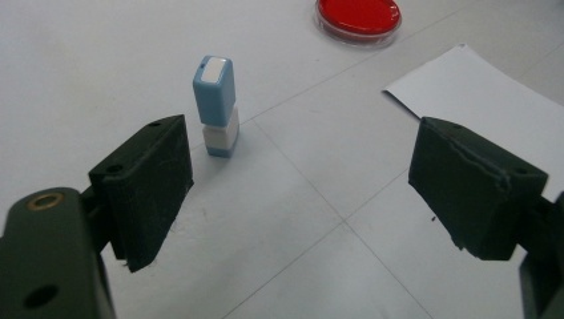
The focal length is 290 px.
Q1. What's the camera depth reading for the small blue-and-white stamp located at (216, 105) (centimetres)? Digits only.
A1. 14.2

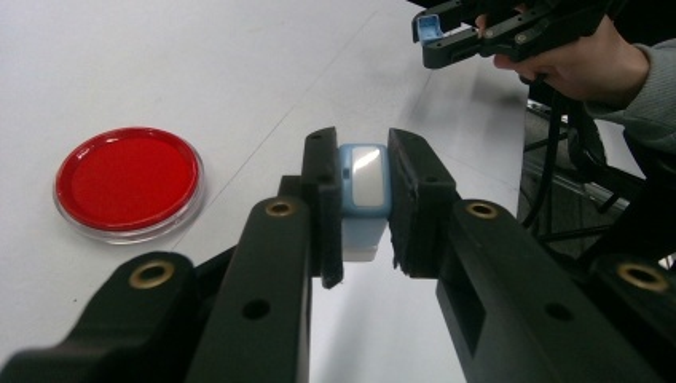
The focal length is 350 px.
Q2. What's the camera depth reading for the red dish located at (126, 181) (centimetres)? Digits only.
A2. 20.2

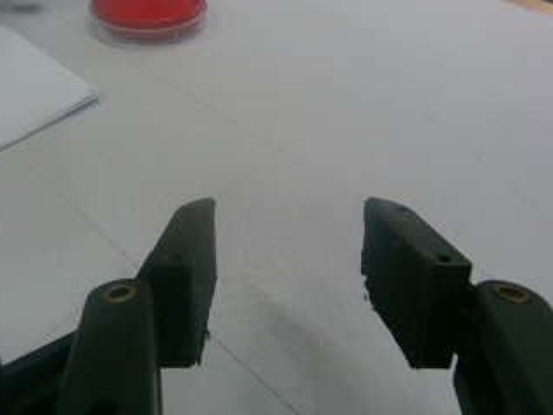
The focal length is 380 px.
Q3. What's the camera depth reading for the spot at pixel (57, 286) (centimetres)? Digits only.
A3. 13.4

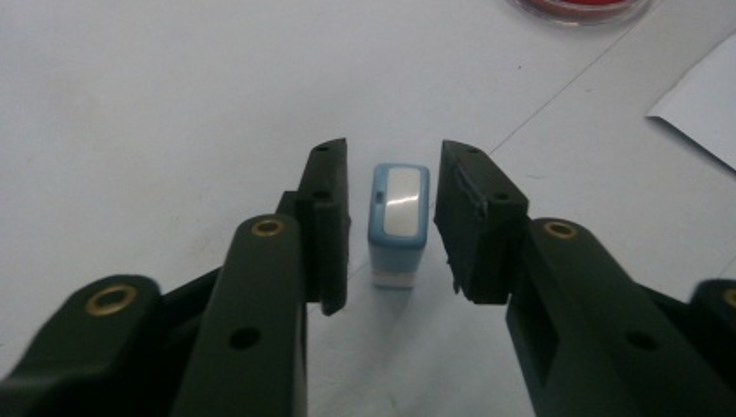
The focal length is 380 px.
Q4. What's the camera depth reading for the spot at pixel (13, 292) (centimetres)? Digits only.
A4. 14.7

